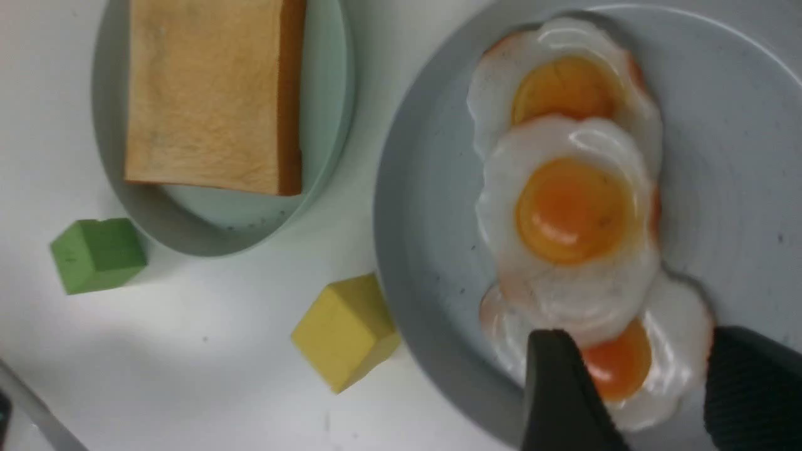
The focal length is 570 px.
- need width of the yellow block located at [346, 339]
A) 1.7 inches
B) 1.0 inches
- A
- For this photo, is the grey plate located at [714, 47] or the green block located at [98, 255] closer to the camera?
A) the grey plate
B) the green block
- A
